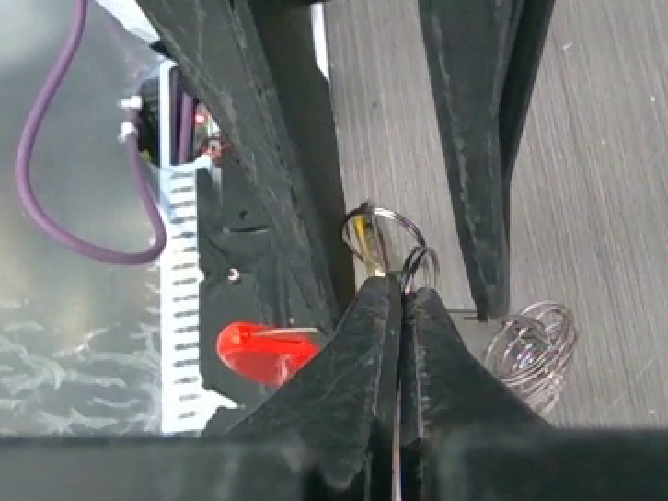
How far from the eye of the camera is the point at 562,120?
52.0cm

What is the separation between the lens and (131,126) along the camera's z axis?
0.587 meters

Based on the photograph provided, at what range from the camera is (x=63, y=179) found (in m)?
0.595

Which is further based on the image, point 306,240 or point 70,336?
point 70,336

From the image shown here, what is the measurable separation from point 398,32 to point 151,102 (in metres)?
0.187

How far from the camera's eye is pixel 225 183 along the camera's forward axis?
0.558 m

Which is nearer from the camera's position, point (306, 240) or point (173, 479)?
point (173, 479)

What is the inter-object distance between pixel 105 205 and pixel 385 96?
212 millimetres

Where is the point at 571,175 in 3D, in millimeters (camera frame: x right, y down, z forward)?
(156, -49, 508)

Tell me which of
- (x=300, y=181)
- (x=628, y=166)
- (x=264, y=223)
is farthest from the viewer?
(x=264, y=223)

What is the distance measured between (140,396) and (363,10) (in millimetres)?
310

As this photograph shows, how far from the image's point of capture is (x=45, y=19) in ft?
2.095

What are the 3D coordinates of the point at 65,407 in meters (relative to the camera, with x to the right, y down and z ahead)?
(-0.173, 0.102, 0.547)

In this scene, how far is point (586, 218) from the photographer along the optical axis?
499 mm

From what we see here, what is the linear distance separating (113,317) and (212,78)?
0.449 metres

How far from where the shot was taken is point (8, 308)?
57.7cm

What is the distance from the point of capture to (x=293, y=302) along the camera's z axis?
0.529 meters

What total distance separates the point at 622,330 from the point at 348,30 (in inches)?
11.23

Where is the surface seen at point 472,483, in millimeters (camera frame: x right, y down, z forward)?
(6, 10, 36)

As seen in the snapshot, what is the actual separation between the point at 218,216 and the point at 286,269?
62 millimetres

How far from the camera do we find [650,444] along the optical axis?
0.111ft

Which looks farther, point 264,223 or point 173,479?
point 264,223

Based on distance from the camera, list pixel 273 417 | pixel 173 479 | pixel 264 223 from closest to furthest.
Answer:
pixel 173 479 < pixel 273 417 < pixel 264 223
